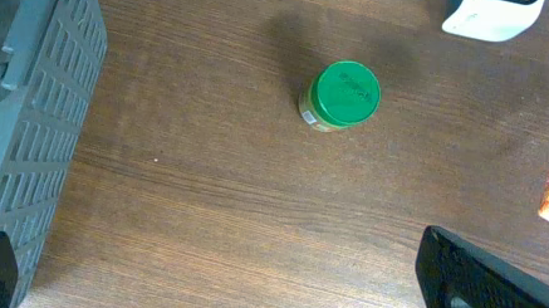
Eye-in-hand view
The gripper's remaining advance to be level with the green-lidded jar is 31.1 cm.
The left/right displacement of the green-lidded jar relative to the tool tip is 12.3 cm to the right.
